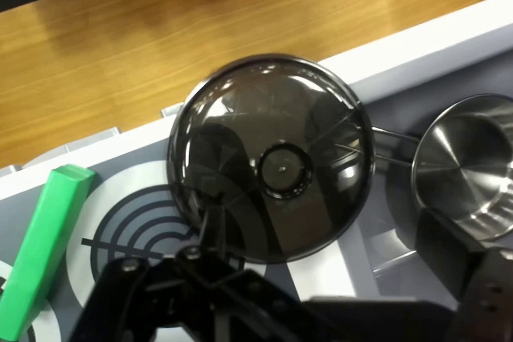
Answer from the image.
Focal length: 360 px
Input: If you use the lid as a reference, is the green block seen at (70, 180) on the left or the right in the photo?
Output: left
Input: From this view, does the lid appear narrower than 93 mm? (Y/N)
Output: N
